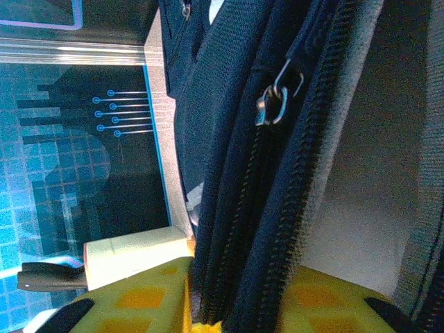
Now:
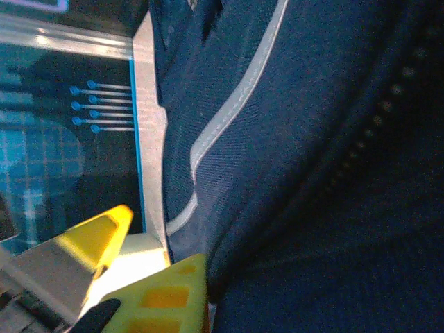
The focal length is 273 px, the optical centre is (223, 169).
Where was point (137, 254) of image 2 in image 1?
[163, 244]
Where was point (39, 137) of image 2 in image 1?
[69, 145]
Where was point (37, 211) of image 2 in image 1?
[74, 212]
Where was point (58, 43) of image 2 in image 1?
[78, 58]
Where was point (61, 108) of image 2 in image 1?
[86, 118]
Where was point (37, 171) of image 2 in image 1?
[70, 176]
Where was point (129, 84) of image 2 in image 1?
[144, 89]
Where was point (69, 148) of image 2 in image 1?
[96, 154]
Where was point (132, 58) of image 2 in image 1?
[144, 64]
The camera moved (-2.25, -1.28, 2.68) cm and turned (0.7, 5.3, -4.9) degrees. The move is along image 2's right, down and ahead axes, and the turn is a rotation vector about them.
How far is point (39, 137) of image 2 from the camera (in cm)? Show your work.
In image 1: (69, 145)
Lens distortion: small
With the camera's turn undone = (69, 145) rotated by (-0.7, -5.3, 4.9) degrees = (37, 132)
Parallax in y = 132 − 137 = -5 px, too small to triangulate
Depth ≈ 61.0 cm
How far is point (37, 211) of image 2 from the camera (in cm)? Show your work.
In image 1: (74, 212)
Lens distortion: small
With the camera's turn undone = (74, 212) rotated by (-0.7, -5.3, 4.9) degrees = (36, 203)
Parallax in y = 203 − 211 = -8 px, too small to triangulate
Depth ≈ 60.3 cm
